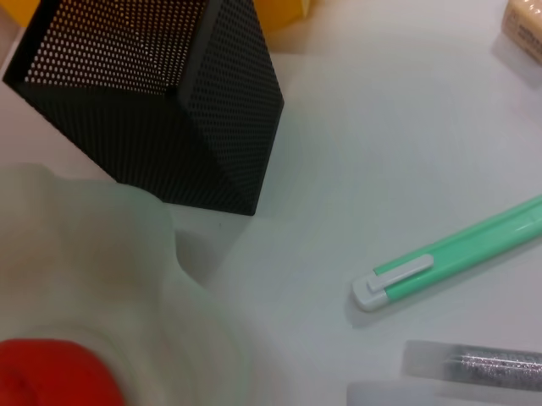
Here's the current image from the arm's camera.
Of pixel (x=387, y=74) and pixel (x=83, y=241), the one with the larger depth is pixel (x=387, y=74).
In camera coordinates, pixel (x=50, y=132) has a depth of 321 millimeters.
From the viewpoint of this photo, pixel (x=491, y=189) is 246 millimeters away.
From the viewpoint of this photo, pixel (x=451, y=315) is 228 millimeters away.
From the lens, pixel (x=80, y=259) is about 256 millimeters away.
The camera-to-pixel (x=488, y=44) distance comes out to 278 millimeters.
